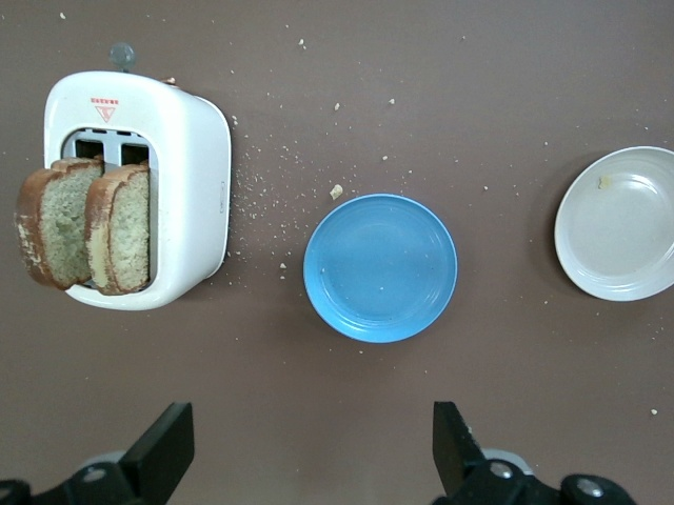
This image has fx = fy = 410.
(1) If the photo were mistakenly rotated 180 degrees and then flipped left-to-right, which side of centre would the white toaster be on, left or right?
Solution: left
(2) A vertical line starts at the photo's centre and slides sideways. To reach a side edge without ever crossing the white toaster, which way should it slide, left or right?
Solution: right
